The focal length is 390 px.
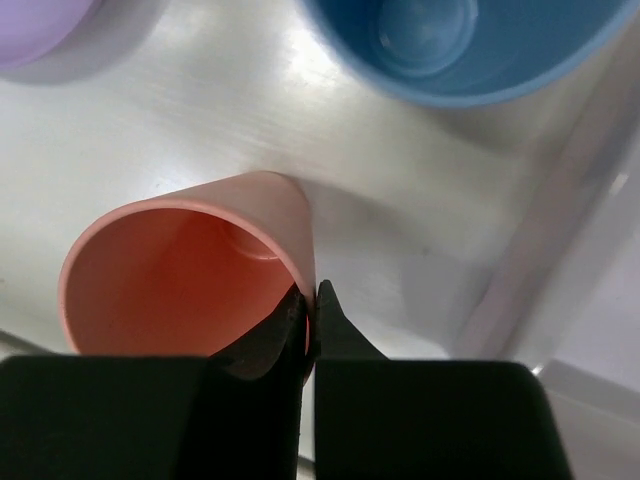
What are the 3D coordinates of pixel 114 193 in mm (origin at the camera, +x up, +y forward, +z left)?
(28, 254, 140)

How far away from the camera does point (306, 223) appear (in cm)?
21.3

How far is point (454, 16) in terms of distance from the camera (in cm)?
19.9

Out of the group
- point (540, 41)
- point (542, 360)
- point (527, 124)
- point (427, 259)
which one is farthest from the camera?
point (427, 259)

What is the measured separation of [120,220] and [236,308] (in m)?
0.086

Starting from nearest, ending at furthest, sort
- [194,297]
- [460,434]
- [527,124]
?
[460,434], [194,297], [527,124]

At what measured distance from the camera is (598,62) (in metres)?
0.197

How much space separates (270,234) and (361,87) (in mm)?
128

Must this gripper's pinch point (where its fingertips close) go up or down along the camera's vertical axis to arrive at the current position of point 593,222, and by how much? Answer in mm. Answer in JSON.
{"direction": "up", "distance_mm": 23}

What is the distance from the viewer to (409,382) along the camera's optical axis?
0.107 ft

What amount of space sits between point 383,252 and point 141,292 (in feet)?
0.456

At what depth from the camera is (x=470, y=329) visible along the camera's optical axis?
0.239 m

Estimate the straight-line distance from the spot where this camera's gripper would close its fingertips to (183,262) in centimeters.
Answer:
7.9

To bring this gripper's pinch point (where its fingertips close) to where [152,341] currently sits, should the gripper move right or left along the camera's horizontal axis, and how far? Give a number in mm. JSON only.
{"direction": "left", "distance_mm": 66}

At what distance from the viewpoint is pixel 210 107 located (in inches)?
9.03

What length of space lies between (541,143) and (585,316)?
110 millimetres

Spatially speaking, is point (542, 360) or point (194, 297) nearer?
point (542, 360)

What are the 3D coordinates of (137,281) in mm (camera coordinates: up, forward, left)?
(-18, 161, 79)

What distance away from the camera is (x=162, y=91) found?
230 mm

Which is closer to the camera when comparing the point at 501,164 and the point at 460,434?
the point at 460,434

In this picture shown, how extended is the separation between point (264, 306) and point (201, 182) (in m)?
0.093

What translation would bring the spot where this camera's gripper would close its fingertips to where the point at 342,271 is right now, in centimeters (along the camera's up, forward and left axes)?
(-0.3, 10.2, -1.5)

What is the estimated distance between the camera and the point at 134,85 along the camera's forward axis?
0.756 ft

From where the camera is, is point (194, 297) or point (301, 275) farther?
point (194, 297)

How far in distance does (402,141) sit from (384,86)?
0.418ft

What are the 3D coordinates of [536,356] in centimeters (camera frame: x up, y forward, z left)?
(-4.1, 13.2, -7.1)

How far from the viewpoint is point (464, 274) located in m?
0.242
